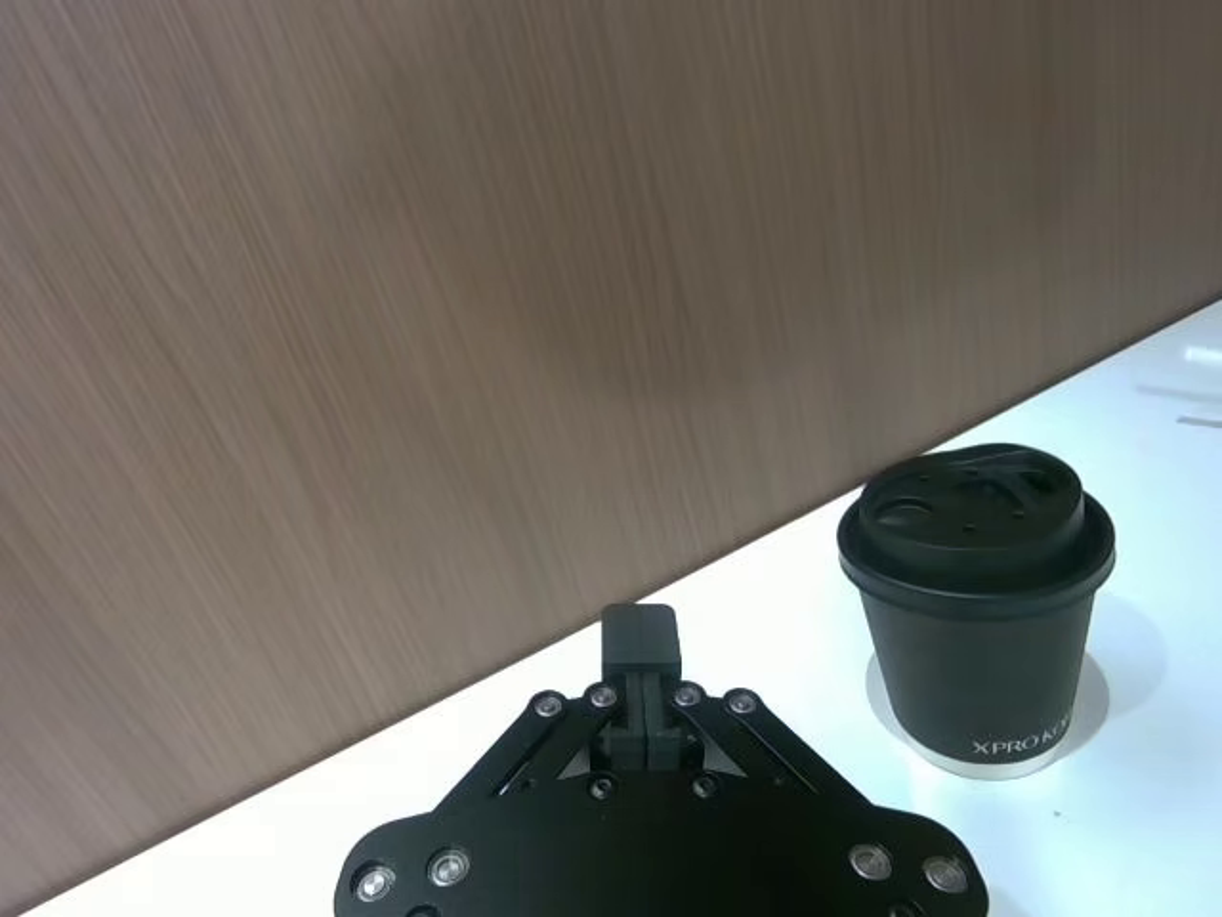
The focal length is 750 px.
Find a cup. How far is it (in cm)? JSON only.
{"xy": [974, 604], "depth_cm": 23.1}
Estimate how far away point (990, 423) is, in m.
0.517
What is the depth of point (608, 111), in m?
0.353
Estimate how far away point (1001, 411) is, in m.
0.531
